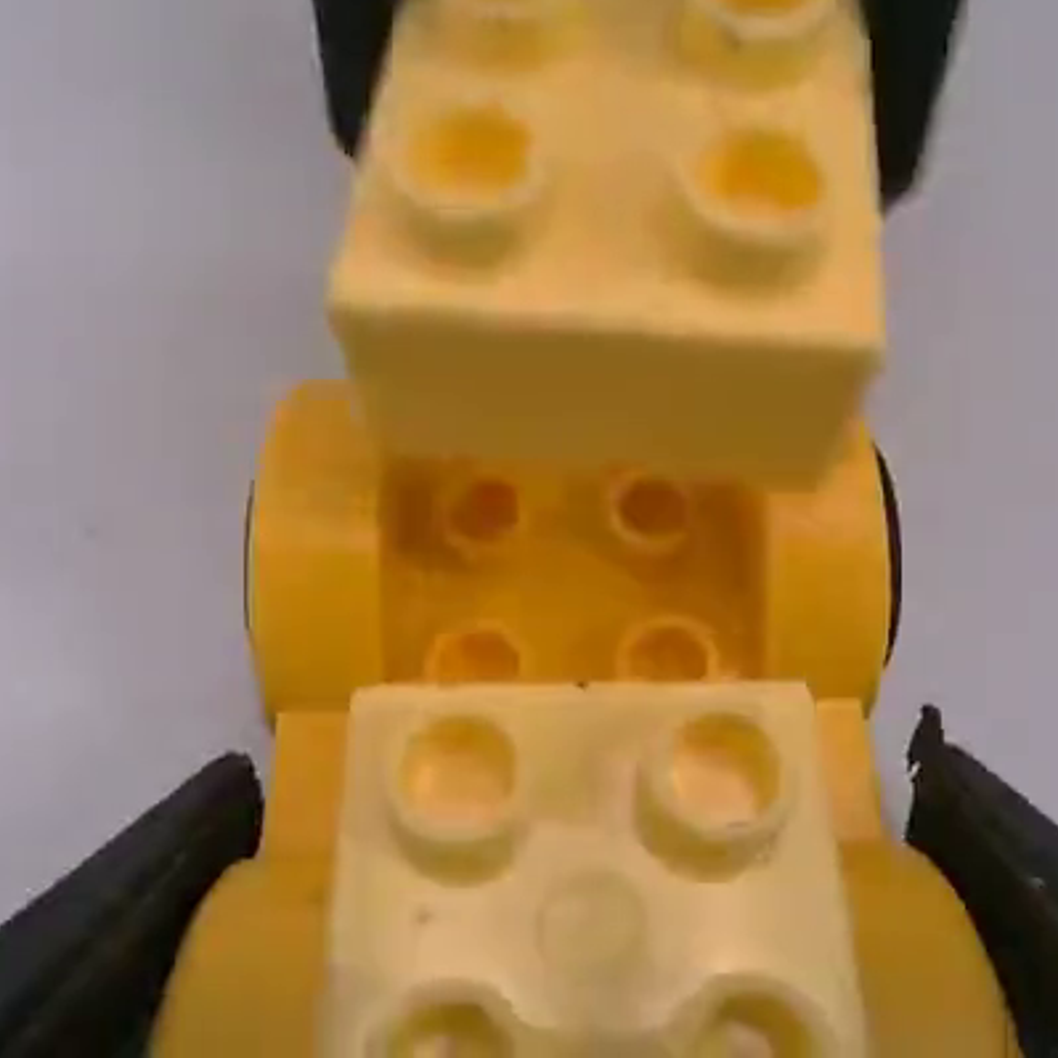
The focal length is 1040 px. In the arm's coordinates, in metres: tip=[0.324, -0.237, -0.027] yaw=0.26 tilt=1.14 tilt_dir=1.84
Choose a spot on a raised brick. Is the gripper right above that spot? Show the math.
Raised brick: pixel (611, 375)
Spot straight below the gripper: (590, 807)
Error right in the image ≈ 0.003 m
Error up in the image ≈ 0.010 m
Image right, in the arm's axes = (cos(yaw), sin(yaw)) = (cos(0.26), sin(0.26)) = (0.966, 0.257)
Image up, in the arm's axes = (-sin(yaw), cos(yaw)) = (-0.257, 0.966)
Move = error right × image right + error up × image up = 0.003 × (0.966, 0.257) + 0.010 × (-0.257, 0.966) = (0.000, 0.010) m
New position = tip + move = (0.324, -0.237) + (0.000, 0.010) = (0.324, -0.227) m
Distance to move = √(0.000² + 0.010²) = 0.010 m
Lined up (within 0.02 m)? 0.010 < 0.02, so yes
